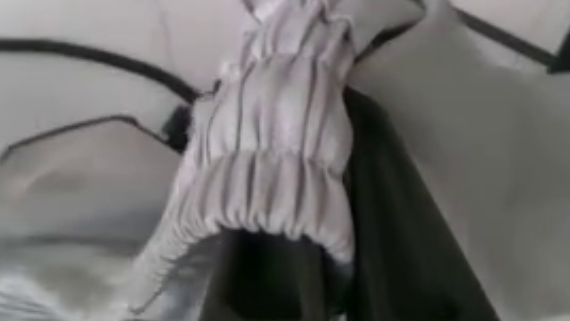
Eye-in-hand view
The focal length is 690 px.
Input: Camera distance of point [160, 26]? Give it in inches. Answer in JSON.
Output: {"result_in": 42.4}
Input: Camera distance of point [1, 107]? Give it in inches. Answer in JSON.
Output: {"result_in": 43.2}
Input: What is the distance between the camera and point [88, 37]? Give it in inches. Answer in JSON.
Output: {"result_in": 43.0}
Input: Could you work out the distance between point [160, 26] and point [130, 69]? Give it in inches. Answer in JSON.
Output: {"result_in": 3.2}
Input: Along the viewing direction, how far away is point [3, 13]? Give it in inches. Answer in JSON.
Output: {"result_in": 44.1}
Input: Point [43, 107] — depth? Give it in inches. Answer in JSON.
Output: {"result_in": 42.8}
